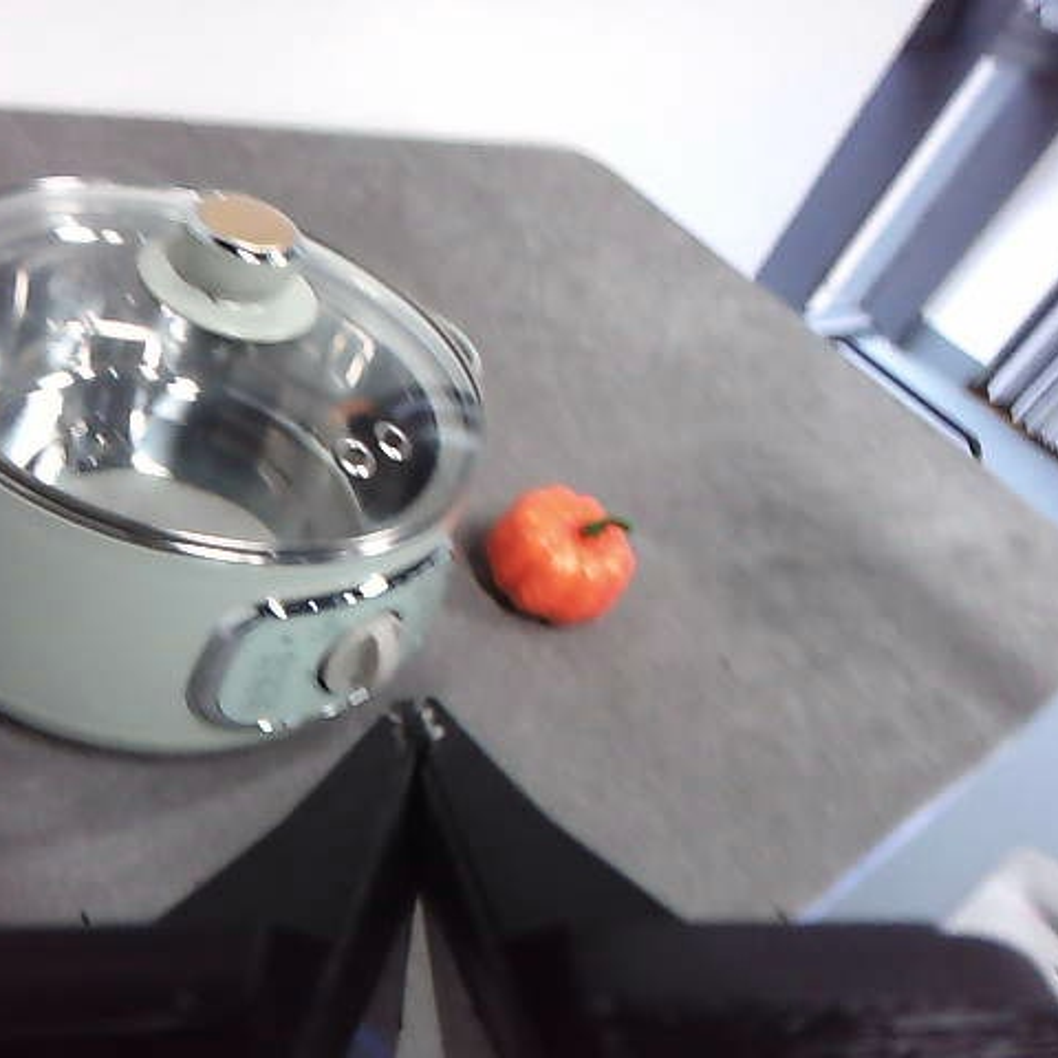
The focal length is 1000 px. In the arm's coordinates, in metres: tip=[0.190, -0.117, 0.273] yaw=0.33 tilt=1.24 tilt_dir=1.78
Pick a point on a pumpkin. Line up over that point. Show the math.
Pumpkin: pixel (565, 558)
Spot straight below the gripper: below the picture
Offset right in the picture ≈ 0.162 m
Offset up in the picture ≈ 0.319 m
Picture right, in the arm's axes = (cos(yaw), sin(yaw)) = (cos(0.33), sin(0.33)) = (0.946, 0.324)
Picture up, in the arm's axes = (-sin(yaw), cos(yaw)) = (-0.324, 0.946)
Move = offset right × picture right + offset up × picture up = 0.162 × (0.946, 0.324) + 0.319 × (-0.324, 0.946) = (0.050, 0.354) m
Target = tip + move = (0.190, -0.117) + (0.050, 0.354) = (0.240, 0.237) m
Length of the move = √(0.050² + 0.354²) = 0.358 m
Lined up before moving (within 0.02 m)? 0.358 ≥ 0.02, so no
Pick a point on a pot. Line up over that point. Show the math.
Pot: pixel (93, 598)
Spot straight below the gripper: below the picture
Offset right in the picture ≈ -0.060 m
Offset up in the picture ≈ 0.158 m
Picture right, in the arm's axes = (cos(yaw), sin(yaw)) = (cos(0.33), sin(0.33)) = (0.946, 0.324)
Picture up, in the arm's axes = (-sin(yaw), cos(yaw)) = (-0.324, 0.946)
Move = offset right × picture right + offset up × picture up = -0.060 × (0.946, 0.324) + 0.158 × (-0.324, 0.946) = (-0.108, 0.130) m
Target = tip + move = (0.190, -0.117) + (-0.108, 0.130) = (0.082, 0.013) m
Length of the move = √((-0.108)² + 0.130²) = 0.169 m
Lined up before moving (within 0.02 m)? 0.169 ≥ 0.02, so no
